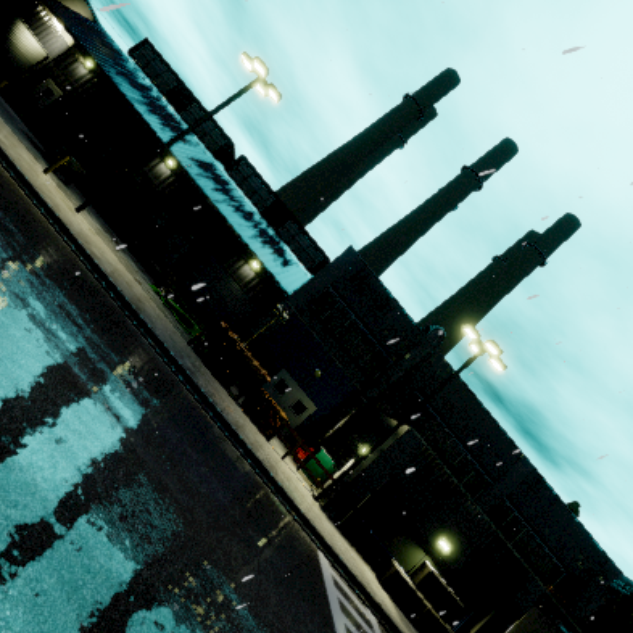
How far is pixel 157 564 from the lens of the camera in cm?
673

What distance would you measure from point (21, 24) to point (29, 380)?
3554cm

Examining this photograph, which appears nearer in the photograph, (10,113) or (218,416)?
(218,416)

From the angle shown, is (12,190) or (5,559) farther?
(12,190)

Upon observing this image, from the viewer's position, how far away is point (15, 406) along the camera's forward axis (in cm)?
648

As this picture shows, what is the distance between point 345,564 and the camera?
16921mm

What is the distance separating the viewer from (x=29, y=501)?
5374 millimetres

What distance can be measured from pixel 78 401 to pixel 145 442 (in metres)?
1.80

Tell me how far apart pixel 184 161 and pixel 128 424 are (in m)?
25.7

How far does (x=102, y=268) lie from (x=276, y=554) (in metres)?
10.6

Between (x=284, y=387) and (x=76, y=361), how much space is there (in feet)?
67.5

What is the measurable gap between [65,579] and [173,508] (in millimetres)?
3589

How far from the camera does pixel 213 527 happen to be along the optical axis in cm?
954

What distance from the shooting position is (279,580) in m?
10.7

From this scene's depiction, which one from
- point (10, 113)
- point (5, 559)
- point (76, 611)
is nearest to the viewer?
point (5, 559)

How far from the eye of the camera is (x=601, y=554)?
30.5 m

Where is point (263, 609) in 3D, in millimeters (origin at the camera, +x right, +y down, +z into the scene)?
(-866, 4853, 8780)

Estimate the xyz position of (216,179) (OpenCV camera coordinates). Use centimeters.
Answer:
(-673, -938, 3498)

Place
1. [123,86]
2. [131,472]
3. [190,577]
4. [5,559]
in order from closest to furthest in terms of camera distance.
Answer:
1. [5,559]
2. [190,577]
3. [131,472]
4. [123,86]

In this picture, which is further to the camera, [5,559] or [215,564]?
[215,564]

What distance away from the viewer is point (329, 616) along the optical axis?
12022 mm

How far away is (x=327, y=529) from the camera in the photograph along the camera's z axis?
752 inches

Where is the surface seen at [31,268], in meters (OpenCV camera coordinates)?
(-6.11, -1.06, 11.26)
